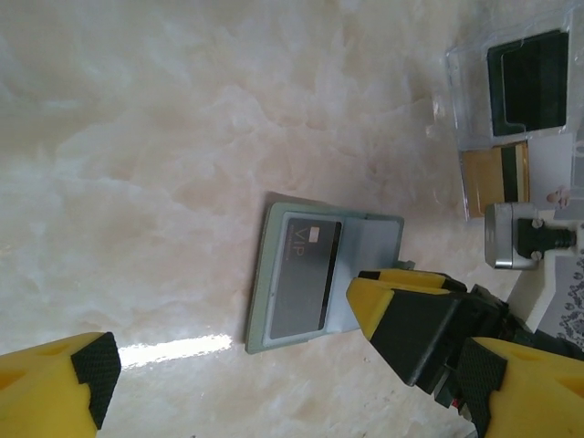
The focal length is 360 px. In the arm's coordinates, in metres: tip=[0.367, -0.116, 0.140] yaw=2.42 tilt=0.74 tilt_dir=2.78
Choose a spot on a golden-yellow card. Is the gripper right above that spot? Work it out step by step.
Golden-yellow card: at (488, 174)
Going straight down, the gripper lands at: (133, 248)
Gap right in the picture ≈ 0.343 m
Gap up in the picture ≈ 0.025 m
Picture right, in the arm's axes = (cos(yaw), sin(yaw)) = (cos(2.42), sin(2.42)) = (-0.751, 0.661)
Picture up, in the arm's axes = (-sin(yaw), cos(yaw)) = (-0.661, -0.751)
Move = gap right * picture right + gap up * picture up = 0.343 * (-0.751, 0.661) + 0.025 * (-0.661, -0.751) = (-0.274, 0.208) m
Target = tip + move = (0.367, -0.116) + (-0.274, 0.208) = (0.093, 0.092) m
Distance to move = sqrt((-0.274)^2 + 0.208^2) = 0.344 m
Lined up (within 0.02 m)? 0.344 >= 0.02, so no
